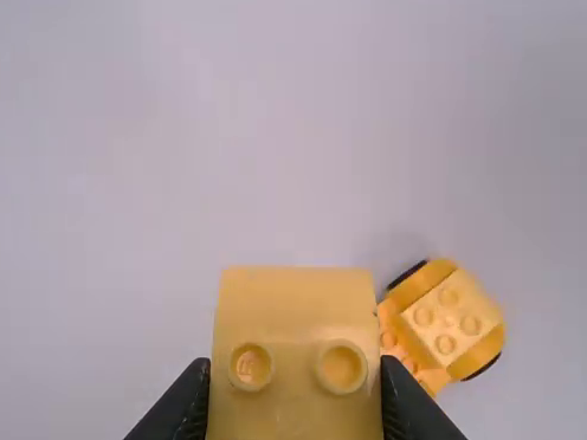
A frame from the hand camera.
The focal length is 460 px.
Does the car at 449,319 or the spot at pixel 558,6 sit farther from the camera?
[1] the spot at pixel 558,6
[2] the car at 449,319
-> [1]
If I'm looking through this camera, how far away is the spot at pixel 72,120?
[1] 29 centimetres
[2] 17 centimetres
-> [1]
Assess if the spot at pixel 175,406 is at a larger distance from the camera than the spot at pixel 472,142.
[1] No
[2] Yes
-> [1]
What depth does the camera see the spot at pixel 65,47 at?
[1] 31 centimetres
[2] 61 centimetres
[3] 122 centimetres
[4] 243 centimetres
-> [1]
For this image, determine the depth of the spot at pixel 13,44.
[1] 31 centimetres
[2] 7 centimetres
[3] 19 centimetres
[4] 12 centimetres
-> [1]
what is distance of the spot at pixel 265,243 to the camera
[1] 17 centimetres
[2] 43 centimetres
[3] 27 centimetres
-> [3]
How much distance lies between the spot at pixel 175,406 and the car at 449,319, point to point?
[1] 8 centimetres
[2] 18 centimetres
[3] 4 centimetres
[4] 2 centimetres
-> [2]
